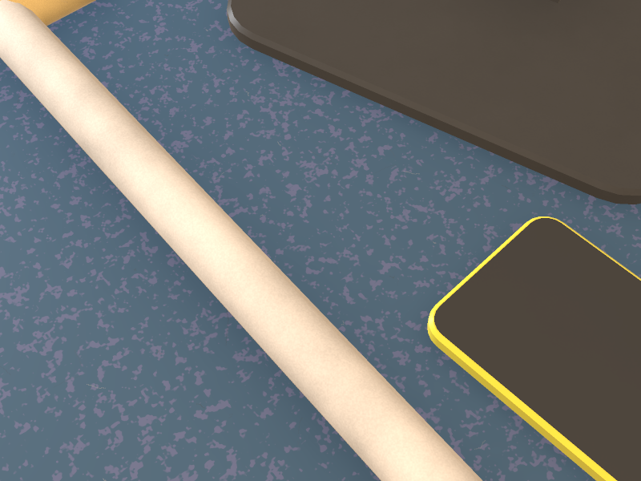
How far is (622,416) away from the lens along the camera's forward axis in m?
0.35

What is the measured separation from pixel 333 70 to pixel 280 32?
0.109ft

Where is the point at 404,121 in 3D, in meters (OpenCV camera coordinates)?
(0.037, -0.052, 0.442)

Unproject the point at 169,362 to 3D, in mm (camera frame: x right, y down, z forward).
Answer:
(-56, 46, 375)

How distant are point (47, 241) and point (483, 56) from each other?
0.675 ft

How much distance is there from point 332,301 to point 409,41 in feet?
0.45

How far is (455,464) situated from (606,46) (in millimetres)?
221

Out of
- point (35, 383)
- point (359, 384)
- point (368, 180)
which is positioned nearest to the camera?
point (359, 384)

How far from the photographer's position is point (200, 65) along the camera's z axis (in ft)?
1.51

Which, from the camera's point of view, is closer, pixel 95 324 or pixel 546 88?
pixel 95 324

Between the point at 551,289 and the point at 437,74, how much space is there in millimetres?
116

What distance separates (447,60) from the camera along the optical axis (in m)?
0.45

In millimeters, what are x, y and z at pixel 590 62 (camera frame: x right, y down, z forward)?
(120, -79, 447)

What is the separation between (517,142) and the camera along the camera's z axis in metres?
0.42

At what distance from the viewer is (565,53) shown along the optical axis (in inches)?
17.74

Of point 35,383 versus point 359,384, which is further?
point 35,383

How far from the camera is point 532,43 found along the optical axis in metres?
0.45

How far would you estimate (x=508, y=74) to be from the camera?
44.3cm

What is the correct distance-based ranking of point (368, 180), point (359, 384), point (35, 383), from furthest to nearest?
point (368, 180) > point (35, 383) > point (359, 384)

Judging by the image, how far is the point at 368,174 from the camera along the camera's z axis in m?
0.42

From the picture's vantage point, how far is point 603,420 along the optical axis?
353mm

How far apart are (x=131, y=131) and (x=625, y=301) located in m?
0.20
